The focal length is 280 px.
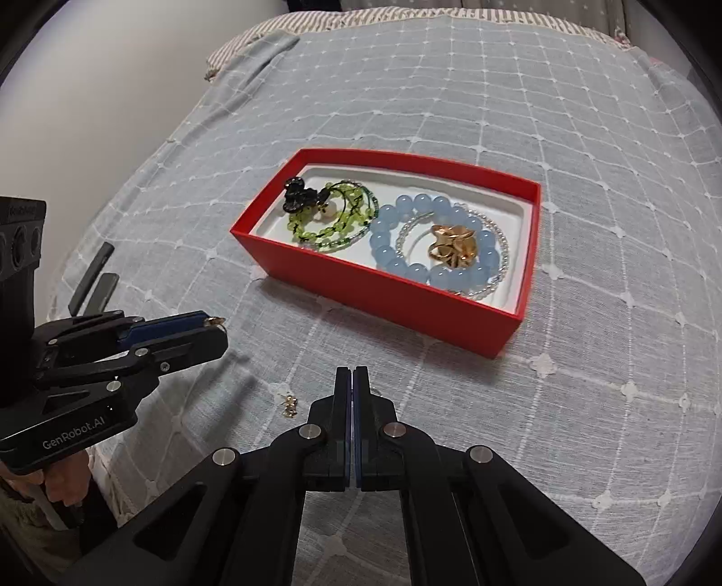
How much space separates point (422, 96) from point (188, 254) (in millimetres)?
398

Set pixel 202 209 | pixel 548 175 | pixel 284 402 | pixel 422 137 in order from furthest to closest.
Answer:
pixel 202 209 > pixel 422 137 > pixel 548 175 > pixel 284 402

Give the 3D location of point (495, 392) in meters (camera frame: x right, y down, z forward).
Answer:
(0.078, 0.048, 0.131)

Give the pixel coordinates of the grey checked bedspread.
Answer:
[587,383]

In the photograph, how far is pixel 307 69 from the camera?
55.5cm

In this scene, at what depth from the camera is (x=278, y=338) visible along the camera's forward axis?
0.183 metres

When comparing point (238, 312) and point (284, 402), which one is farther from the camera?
point (238, 312)

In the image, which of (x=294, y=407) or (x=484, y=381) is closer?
(x=484, y=381)

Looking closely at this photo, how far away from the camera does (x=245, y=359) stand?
0.591 feet

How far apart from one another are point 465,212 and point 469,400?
105mm

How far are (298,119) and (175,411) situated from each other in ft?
1.443

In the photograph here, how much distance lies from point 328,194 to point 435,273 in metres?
0.095

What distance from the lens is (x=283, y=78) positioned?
1.860 feet

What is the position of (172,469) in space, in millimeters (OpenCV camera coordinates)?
(-137, 125, 148)

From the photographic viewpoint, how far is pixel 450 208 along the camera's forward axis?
0.147 meters

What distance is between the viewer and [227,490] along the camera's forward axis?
0.050 m

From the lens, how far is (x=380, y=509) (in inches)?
4.55

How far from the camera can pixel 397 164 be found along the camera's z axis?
0.554 feet
